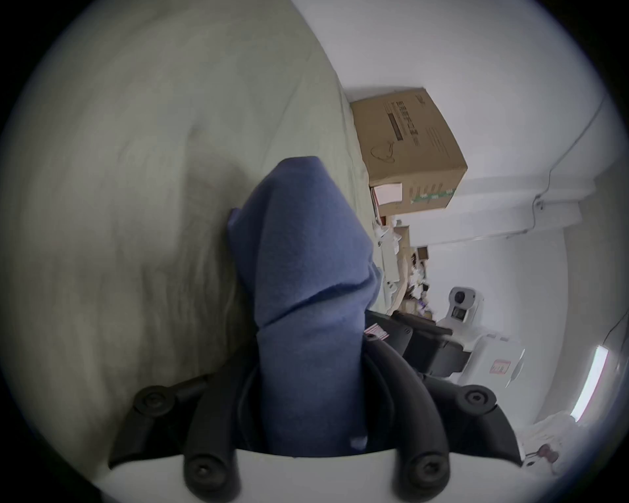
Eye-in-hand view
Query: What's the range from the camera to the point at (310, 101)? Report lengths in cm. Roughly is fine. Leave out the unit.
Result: 20
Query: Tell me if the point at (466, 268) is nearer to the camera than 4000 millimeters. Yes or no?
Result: Yes
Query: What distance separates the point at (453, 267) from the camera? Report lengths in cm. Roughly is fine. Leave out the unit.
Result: 259
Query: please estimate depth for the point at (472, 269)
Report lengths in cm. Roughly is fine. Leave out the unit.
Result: 243
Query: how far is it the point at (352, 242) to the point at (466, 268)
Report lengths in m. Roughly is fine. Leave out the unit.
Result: 3.50
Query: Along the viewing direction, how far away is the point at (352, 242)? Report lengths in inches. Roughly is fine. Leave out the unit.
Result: 3
